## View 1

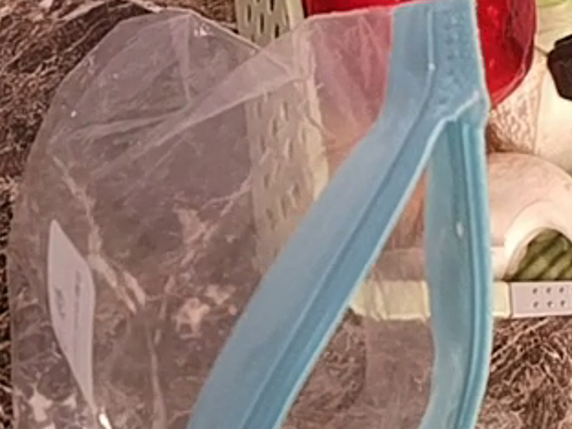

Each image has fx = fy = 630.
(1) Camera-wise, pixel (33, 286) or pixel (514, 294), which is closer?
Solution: pixel (514, 294)
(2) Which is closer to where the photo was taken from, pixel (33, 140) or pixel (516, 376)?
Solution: pixel (33, 140)
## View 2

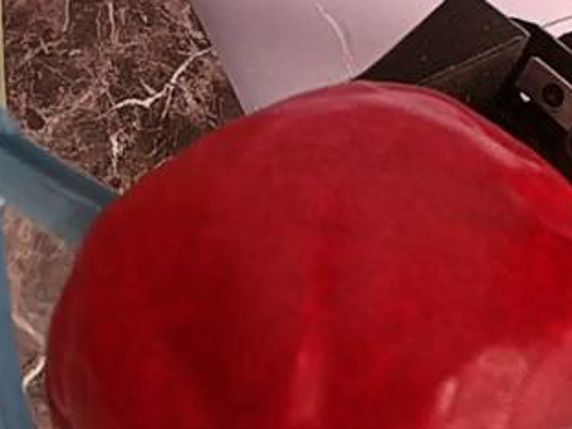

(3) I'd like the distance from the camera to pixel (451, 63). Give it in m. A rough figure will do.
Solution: ~0.12 m
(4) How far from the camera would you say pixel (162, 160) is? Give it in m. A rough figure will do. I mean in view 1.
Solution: ~0.25 m
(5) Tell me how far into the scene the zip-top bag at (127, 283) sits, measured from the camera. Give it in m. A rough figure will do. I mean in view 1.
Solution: ~0.23 m
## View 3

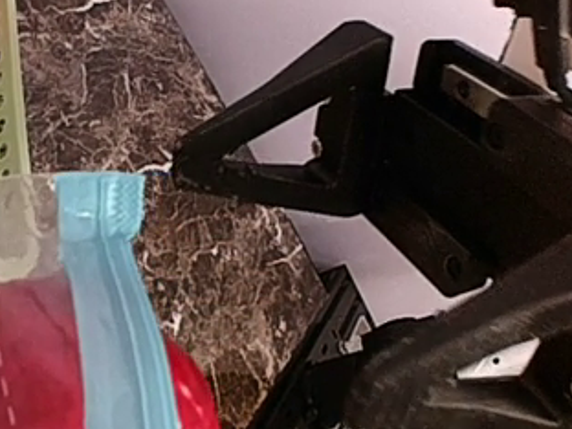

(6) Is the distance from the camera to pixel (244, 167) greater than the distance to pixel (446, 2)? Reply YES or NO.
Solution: NO
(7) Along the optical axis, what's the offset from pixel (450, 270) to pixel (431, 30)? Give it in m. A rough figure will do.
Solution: ~0.45 m
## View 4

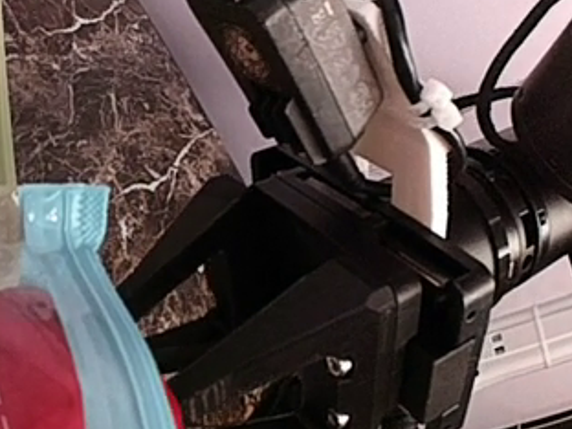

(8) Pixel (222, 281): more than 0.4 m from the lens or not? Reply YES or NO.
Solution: NO
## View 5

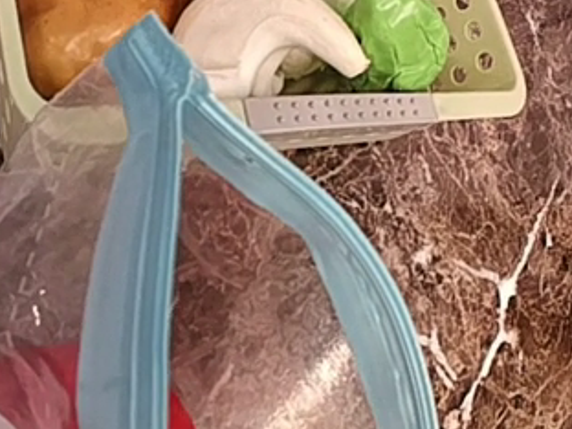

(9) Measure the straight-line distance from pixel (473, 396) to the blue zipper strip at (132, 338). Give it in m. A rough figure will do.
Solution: ~0.28 m
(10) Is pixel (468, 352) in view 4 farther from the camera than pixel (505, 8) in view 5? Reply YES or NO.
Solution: NO
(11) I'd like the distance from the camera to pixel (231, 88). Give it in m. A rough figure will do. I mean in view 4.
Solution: ~0.71 m
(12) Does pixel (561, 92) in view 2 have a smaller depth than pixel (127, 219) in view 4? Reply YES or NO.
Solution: YES
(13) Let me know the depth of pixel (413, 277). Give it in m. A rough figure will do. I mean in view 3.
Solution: ~0.77 m
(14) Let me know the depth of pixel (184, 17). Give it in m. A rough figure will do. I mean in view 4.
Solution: ~0.70 m
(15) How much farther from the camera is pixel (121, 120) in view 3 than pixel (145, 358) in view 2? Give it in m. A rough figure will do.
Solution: 0.44 m
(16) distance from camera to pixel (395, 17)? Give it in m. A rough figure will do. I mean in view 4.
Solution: ~0.14 m
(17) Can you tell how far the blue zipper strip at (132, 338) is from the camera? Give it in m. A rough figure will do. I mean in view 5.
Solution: ~0.08 m
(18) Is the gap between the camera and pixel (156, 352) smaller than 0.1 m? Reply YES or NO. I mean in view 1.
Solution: NO
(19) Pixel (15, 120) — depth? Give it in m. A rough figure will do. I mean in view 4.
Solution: ~0.42 m
